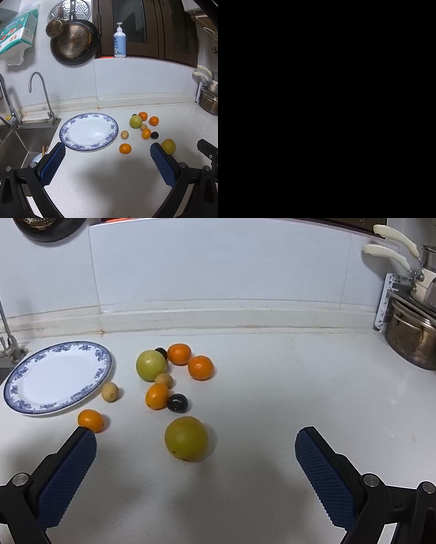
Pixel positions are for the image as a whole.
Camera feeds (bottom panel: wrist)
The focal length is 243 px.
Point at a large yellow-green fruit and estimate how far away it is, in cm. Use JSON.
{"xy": [186, 438], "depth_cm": 24.1}
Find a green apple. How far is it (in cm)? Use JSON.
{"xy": [151, 364], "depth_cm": 36.8}
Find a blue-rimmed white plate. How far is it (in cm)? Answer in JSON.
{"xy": [59, 378], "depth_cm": 38.9}
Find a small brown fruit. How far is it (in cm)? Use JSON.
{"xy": [110, 391], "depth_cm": 33.4}
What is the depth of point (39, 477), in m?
0.065
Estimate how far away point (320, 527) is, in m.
0.173
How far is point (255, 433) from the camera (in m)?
0.291
